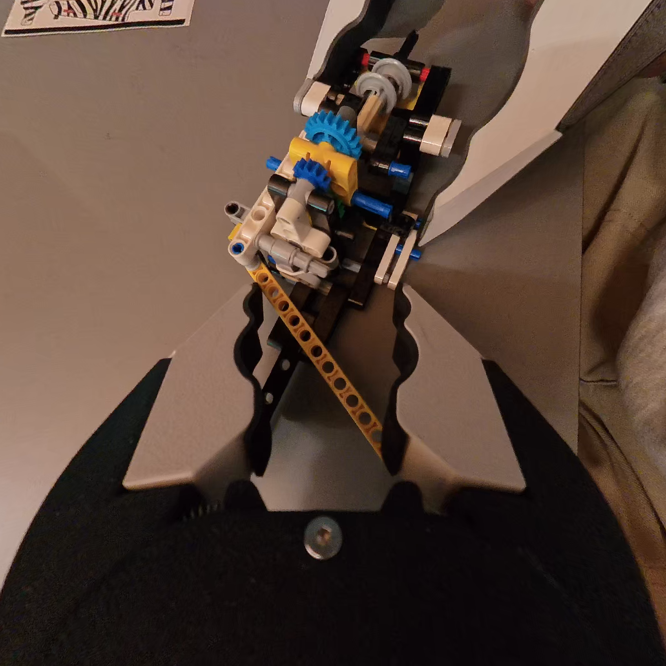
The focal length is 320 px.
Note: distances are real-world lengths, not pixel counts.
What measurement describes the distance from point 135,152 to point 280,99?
0.093 m

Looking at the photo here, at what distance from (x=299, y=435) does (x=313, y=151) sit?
0.385 feet

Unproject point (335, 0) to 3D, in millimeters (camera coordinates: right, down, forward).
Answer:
(1, -129, 118)

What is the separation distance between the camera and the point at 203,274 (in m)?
0.167

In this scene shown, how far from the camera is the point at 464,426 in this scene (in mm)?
75

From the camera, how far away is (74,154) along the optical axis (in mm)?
191

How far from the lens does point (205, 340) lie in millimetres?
99

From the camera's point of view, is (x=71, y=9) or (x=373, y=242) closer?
(x=373, y=242)

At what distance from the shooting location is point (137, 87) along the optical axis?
0.194m

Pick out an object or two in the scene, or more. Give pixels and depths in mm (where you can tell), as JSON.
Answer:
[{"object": "lego assembly", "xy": [339, 197]}, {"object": "smaller dark-blue gear", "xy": [311, 173], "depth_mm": 104}, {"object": "long yellow holed beam", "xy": [319, 353], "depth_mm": 140}, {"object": "light-blue gear", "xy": [333, 132], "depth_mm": 104}]

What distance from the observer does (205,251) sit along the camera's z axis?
16.9 cm

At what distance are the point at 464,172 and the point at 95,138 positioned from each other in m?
0.220

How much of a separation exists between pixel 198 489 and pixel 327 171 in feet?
0.336

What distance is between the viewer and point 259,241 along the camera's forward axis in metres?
0.122

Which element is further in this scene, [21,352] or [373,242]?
[21,352]

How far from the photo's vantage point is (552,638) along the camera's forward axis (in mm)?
43

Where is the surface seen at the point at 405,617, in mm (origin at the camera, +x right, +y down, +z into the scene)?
(10, 38, 44)

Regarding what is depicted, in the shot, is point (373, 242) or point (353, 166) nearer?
point (353, 166)
